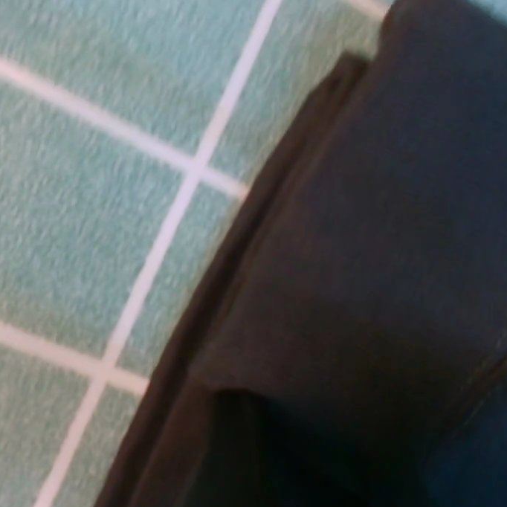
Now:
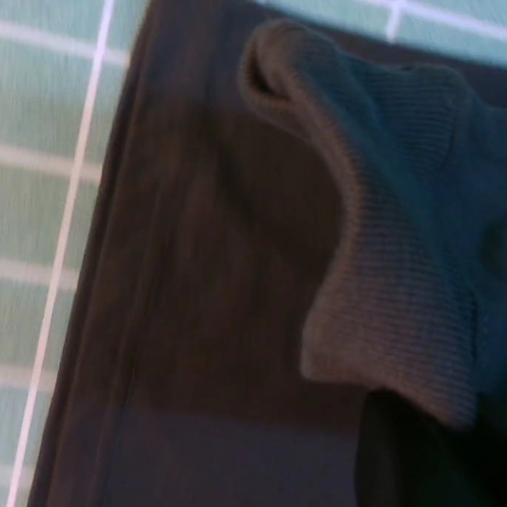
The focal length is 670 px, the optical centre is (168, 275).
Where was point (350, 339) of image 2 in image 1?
moved
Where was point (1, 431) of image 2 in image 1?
out of view
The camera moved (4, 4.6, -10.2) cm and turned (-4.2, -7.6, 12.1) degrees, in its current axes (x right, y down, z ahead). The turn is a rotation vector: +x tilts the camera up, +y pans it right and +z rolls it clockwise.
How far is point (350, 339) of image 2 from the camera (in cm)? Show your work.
Same point in image 1: it moved, so can't triangulate
Estimated depth ~ 11.3 cm
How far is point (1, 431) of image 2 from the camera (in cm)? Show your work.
Same point in image 1: out of view, so can't triangulate
Estimated depth ~ 23.6 cm
